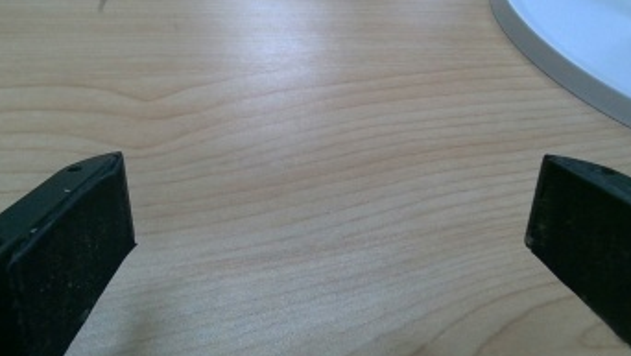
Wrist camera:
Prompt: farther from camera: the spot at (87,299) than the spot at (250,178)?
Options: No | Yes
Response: No

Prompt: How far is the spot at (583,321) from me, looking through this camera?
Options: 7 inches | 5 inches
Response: 5 inches

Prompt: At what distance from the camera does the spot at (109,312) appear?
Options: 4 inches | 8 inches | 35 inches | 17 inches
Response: 4 inches

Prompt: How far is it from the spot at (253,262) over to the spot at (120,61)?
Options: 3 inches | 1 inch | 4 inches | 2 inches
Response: 4 inches

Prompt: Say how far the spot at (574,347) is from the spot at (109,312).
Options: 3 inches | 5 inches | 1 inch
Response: 5 inches

